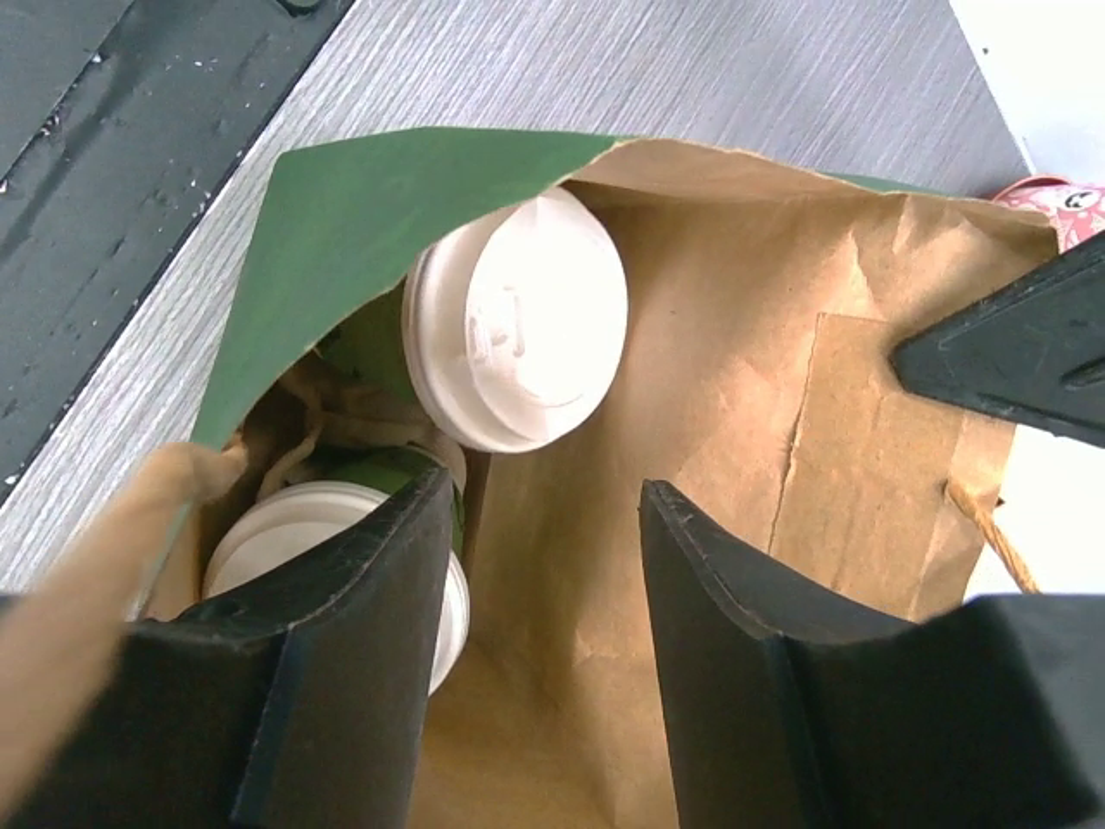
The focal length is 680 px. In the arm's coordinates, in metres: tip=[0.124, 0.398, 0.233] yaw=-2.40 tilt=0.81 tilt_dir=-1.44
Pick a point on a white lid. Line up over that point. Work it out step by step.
White lid: pixel (515, 303)
Going straight down, the gripper lands at: (432, 427)
Gap right in the image ≈ 0.021 m
Gap up in the image ≈ 0.038 m
Image right, in the arm's axes = (cos(yaw), sin(yaw)) = (cos(-2.40), sin(-2.40)) = (-0.737, -0.675)
Image up, in the arm's axes = (-sin(yaw), cos(yaw)) = (0.675, -0.737)
Move = gap right × image right + gap up × image up = 0.021 × (-0.737, -0.675) + 0.038 × (0.675, -0.737) = (0.010, -0.042) m
Target = tip + move = (0.124, 0.398) + (0.010, -0.042) = (0.134, 0.356) m
Length of the move = √(0.010² + (-0.042)²) = 0.043 m
Lined up before moving (within 0.02 m)? 0.043 ≥ 0.02, so no
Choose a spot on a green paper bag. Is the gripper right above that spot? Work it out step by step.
Green paper bag: pixel (777, 277)
Going straight down, the gripper lands at: (432, 427)
Gap right in the image ≈ 0.082 m
Gap up in the image ≈ 0.045 m
Image right, in the arm's axes = (cos(yaw), sin(yaw)) = (cos(-2.40), sin(-2.40)) = (-0.737, -0.675)
Image up, in the arm's axes = (-sin(yaw), cos(yaw)) = (0.675, -0.737)
Move = gap right × image right + gap up × image up = 0.082 × (-0.737, -0.675) + 0.045 × (0.675, -0.737) = (-0.030, -0.089) m
Target = tip + move = (0.124, 0.398) + (-0.030, -0.089) = (0.094, 0.309) m
Length of the move = √((-0.030)² + (-0.089)²) = 0.094 m
Lined up (within 0.02 m)? 0.094 ≥ 0.02, so no
